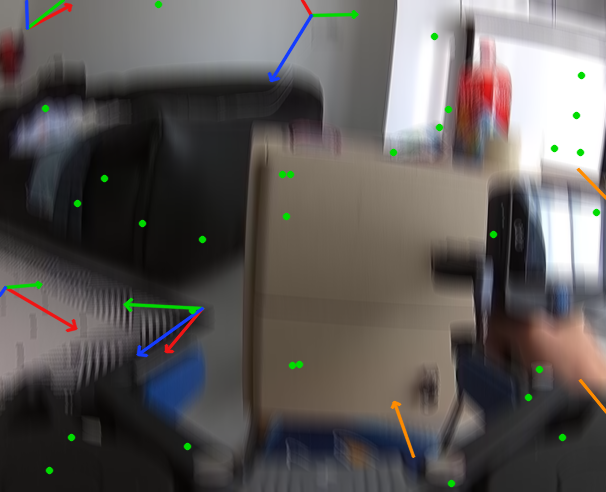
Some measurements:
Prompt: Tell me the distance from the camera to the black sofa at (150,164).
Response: 91.9cm from the camera.

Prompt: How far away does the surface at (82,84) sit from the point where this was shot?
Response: The surface at (82,84) sits about 234.7cm away.

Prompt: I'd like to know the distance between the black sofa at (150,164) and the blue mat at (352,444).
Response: About 77.1cm.

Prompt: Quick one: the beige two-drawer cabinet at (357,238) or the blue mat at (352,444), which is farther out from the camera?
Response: The blue mat is further.

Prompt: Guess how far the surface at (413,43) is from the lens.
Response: 118.9cm, roughly.

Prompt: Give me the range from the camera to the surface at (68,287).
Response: It's about 101.1cm away.

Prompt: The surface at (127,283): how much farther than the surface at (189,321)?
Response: It's 17.1cm farther away.

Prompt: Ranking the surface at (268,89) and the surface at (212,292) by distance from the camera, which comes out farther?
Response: The surface at (268,89), it's more distant.

